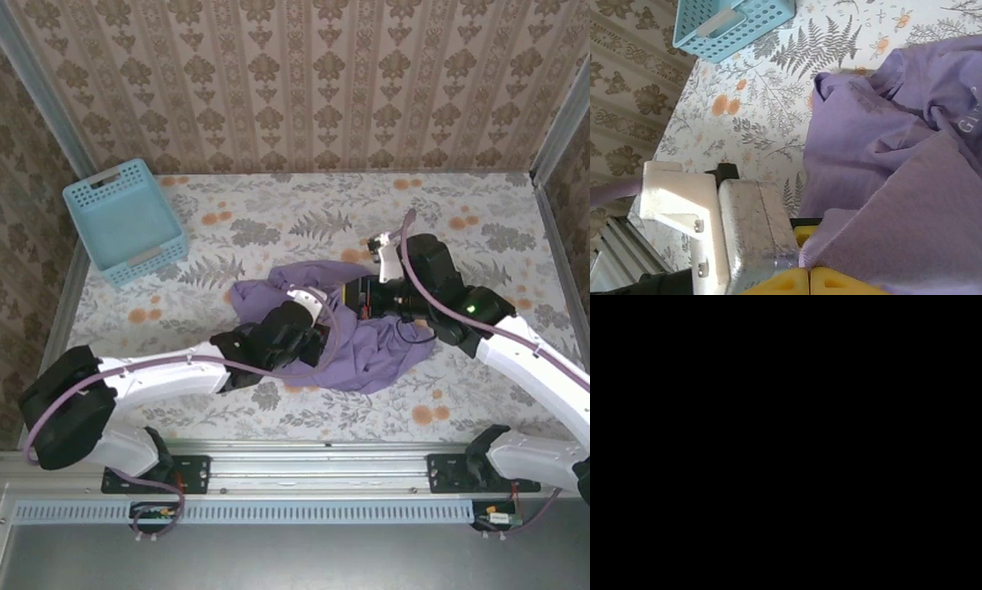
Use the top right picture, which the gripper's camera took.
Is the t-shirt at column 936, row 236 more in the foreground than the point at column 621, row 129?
yes
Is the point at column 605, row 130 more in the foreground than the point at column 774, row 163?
no
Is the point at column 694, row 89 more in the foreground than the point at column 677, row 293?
no
